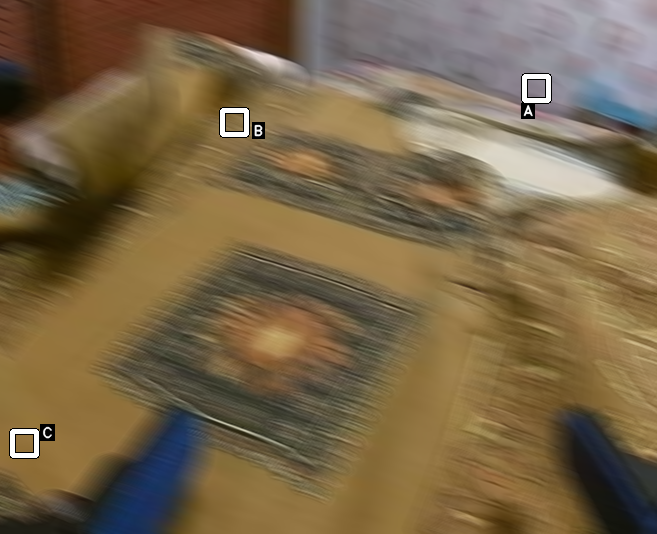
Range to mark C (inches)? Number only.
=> 5.7
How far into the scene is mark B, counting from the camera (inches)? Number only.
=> 14.6
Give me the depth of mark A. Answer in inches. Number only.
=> 67.4
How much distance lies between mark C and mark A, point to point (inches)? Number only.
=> 80.9
